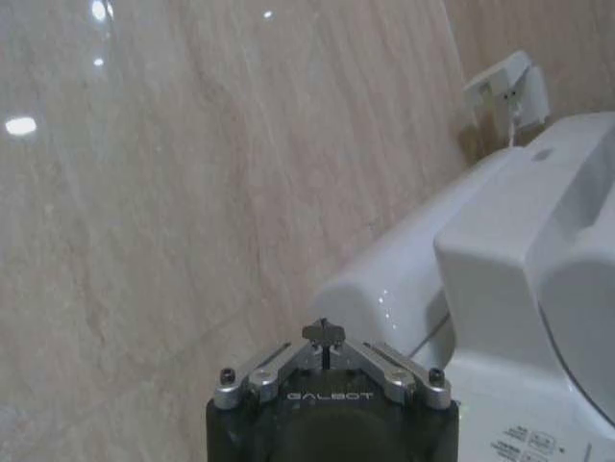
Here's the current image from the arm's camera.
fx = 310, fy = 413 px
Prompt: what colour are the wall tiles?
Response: they're a beige, pinkish-tan colour with faint streaks.

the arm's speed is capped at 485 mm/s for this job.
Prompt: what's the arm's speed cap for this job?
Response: 485 mm/s

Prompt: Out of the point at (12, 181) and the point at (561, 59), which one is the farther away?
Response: From the camera's viewpoint, the farther of the point at (12, 181) and the point at (561, 59) is the point at (561, 59).

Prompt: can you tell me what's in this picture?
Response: it's a wrist view of a dark gripper with silver fingers next to a white toilet, with shiny beige marble-look tiles around it.

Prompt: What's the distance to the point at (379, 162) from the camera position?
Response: Along the camera's viewing axis, the point at (379, 162) is 549 mm out.

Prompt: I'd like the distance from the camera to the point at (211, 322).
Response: Along the camera's viewing axis, the point at (211, 322) is 349 mm out.

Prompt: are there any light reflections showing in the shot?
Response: yeah, a few bright spots of light are reflecting off the shiny surface on the left.

